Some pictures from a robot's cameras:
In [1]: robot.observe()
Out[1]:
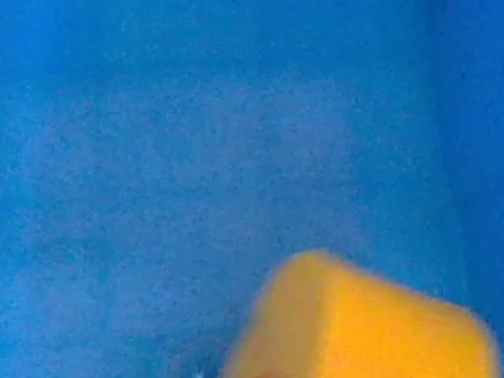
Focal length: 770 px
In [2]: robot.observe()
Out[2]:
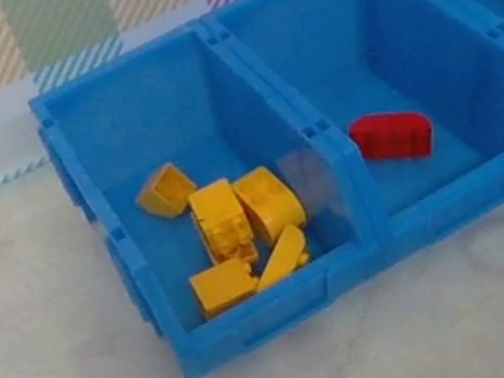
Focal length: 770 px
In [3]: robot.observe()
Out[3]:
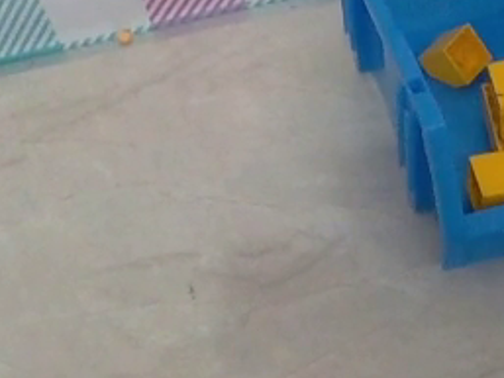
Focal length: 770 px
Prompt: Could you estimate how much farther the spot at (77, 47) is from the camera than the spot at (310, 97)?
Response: Roughly 10.8 cm farther from the camera.

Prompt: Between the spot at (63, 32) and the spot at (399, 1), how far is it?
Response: That's roughly 30.2 cm.

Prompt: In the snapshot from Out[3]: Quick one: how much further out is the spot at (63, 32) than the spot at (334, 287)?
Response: Roughly 20.8 cm farther from the camera.

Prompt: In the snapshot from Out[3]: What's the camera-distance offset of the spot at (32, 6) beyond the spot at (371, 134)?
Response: Roughly 11.1 cm.

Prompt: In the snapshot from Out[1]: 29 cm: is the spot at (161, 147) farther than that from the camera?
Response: no

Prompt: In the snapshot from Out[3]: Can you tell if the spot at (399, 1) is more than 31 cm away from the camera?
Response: yes

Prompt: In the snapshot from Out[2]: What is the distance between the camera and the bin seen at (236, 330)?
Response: Approximately 48.5 cm.

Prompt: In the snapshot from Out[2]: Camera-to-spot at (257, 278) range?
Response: Roughly 54.7 cm from the viewpoint.

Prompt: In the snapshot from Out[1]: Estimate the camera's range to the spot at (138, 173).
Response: 18.4 cm or so.

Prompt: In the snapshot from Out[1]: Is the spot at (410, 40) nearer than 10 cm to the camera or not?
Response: no

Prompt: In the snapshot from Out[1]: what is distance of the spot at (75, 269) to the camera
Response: Roughly 17.7 cm.

